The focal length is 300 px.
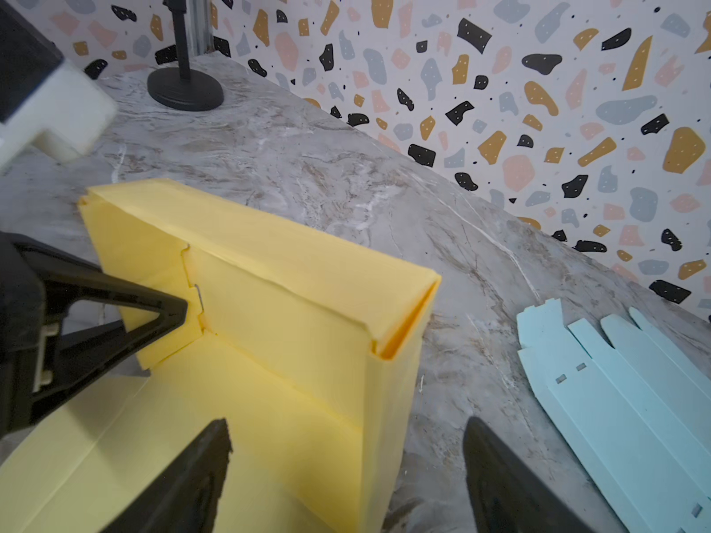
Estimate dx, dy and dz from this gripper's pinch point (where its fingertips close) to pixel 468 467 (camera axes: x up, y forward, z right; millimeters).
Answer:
(-8, -1, 38)

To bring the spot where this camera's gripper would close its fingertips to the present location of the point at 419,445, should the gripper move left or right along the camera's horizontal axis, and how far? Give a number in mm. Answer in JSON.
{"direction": "right", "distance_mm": 61}

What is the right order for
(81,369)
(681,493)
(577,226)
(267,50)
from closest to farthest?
1. (81,369)
2. (681,493)
3. (577,226)
4. (267,50)

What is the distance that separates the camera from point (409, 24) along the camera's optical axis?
492 millimetres

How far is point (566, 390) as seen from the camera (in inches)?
13.92

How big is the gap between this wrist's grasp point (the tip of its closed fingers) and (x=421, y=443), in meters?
0.212

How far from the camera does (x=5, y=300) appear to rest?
0.089 m

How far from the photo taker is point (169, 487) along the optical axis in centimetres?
6.6

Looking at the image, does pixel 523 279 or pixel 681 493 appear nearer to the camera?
pixel 681 493

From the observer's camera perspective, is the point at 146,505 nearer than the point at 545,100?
Yes

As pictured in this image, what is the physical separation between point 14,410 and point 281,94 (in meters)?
0.612

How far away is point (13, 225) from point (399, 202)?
45.8 cm

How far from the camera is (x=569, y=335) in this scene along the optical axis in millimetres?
411

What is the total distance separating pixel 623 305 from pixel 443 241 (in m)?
0.309

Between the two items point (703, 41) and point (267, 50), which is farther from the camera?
point (267, 50)

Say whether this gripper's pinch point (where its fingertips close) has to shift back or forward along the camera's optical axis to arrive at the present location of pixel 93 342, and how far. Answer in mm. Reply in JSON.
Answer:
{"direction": "forward", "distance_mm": 59}

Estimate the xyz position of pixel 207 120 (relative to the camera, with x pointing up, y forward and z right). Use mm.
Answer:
(220, 473, -240)

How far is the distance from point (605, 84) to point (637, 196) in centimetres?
18.0

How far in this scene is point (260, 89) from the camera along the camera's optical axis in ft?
1.918

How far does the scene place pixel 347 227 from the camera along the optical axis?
0.415 m

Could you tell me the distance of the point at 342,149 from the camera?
0.536m

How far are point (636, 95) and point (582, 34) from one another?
0.367 ft

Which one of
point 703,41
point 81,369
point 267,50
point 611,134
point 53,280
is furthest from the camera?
point 267,50

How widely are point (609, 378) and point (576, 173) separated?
312 millimetres

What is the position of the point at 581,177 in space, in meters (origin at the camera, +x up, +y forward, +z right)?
(0.141, 0.516, 0.381)

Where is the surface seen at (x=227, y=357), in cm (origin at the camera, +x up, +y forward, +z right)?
(-6.1, 21.3, -9.2)

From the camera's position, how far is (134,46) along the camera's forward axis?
540 millimetres
